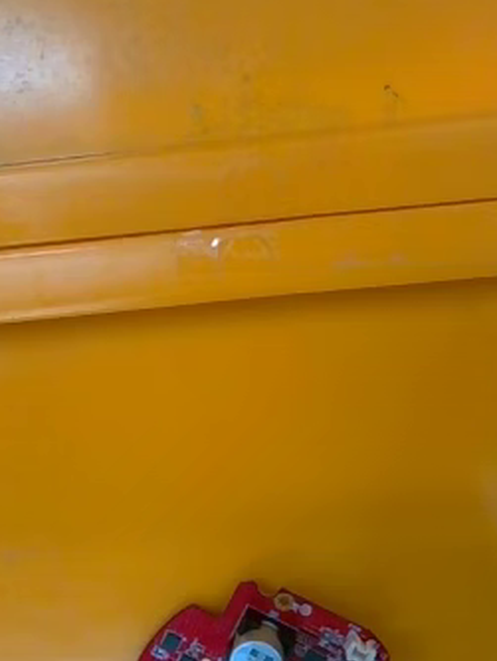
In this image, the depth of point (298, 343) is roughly 229 mm.
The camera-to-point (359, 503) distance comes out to 239 mm.
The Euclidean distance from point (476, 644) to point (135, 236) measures 179 mm.
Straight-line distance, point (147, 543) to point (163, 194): 124 mm.
